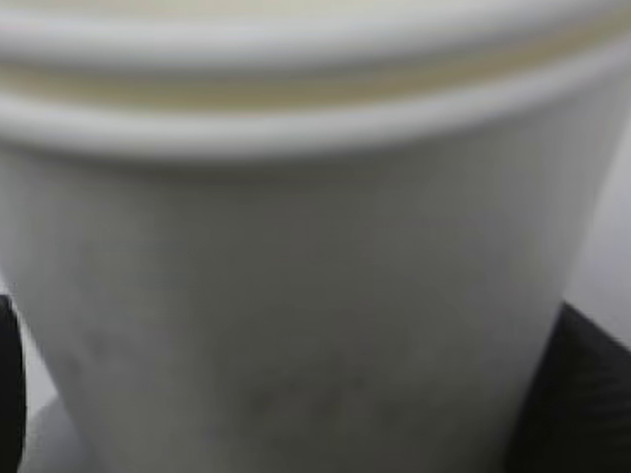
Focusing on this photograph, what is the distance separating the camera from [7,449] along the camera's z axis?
0.369 feet

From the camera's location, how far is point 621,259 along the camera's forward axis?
0.158m

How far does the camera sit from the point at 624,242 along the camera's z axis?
0.161 m

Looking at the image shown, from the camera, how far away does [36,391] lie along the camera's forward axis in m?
0.139

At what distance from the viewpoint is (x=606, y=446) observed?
9.2cm

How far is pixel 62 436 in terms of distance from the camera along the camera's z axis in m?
0.132

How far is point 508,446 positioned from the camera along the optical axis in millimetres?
119
